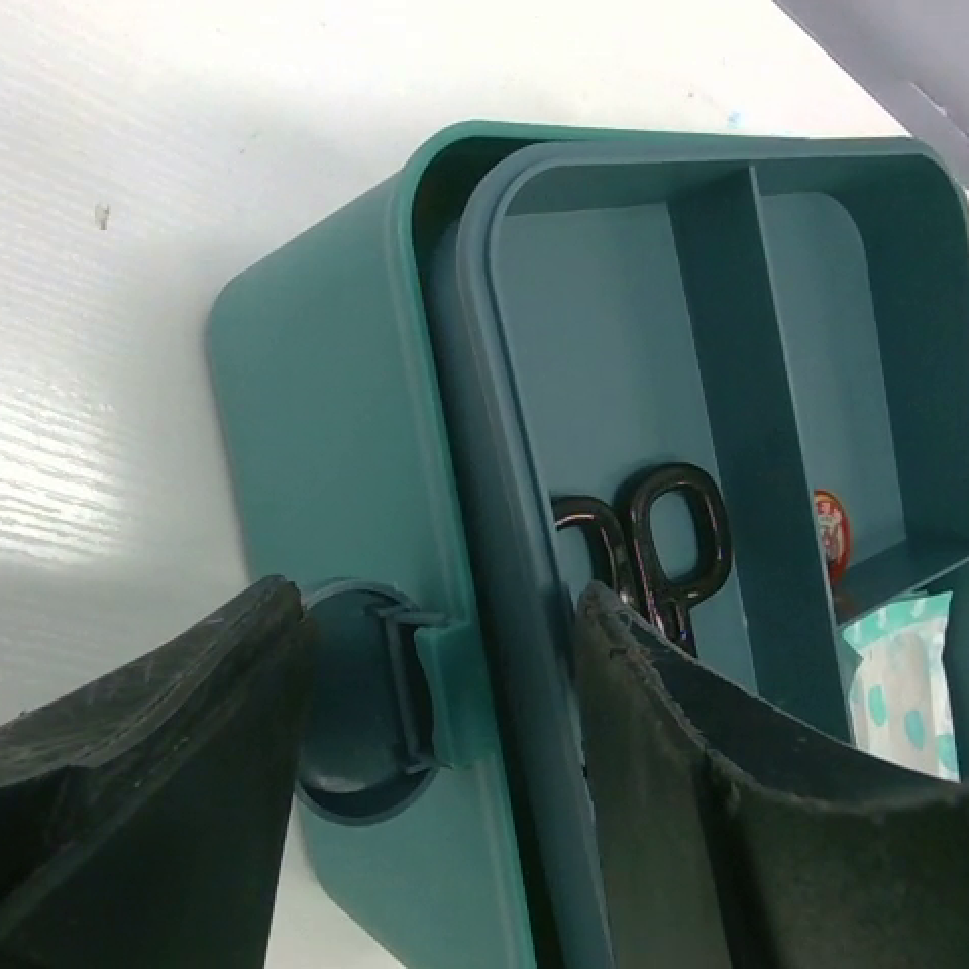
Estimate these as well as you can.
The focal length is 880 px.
Based on this wrist cam shot, is the spotted plaster packet at (897, 697) left of where the TCP is now? (yes/no)

No

Based on this wrist cam shot, is the scissors at (665, 596) left of where the TCP is now? (yes/no)

No

What is the distance between the camera and the scissors at (665, 596)?

194 mm

Can you tell how far the spotted plaster packet at (897, 697) is from the camera?

237 mm

